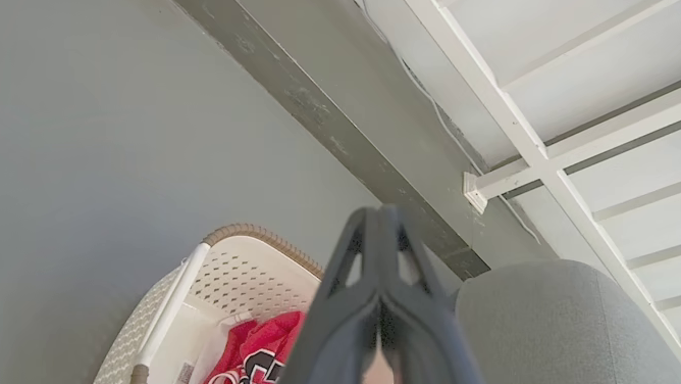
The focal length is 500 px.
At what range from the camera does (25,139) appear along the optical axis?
1.626ft

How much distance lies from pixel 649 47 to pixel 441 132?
428 mm

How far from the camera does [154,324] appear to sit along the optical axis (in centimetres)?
36.5

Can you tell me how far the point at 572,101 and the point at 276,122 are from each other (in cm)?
65.7

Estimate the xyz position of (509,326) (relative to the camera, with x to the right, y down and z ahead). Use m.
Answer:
(0.234, 0.186, 0.682)

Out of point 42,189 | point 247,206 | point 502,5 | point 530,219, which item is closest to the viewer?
point 42,189

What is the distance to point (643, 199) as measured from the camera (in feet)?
3.263

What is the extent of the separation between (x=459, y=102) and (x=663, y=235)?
0.549m

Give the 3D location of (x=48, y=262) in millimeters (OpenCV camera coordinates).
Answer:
(-271, 66, 469)

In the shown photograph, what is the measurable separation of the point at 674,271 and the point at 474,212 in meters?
0.525

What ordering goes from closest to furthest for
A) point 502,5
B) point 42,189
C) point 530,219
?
point 42,189, point 502,5, point 530,219

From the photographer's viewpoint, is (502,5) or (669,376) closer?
(669,376)

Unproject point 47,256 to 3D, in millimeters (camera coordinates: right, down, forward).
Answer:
(-273, 60, 470)

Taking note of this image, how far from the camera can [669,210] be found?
1.041 meters

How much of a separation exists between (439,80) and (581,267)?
0.547 m

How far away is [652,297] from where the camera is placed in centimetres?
119.8

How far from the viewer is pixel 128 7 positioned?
654 mm

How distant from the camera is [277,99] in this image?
0.810 meters

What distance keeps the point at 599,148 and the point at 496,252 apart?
295 mm

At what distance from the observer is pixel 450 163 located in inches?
41.47

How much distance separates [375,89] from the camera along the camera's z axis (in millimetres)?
928

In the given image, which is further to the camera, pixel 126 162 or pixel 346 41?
pixel 346 41

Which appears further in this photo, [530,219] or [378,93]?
[530,219]
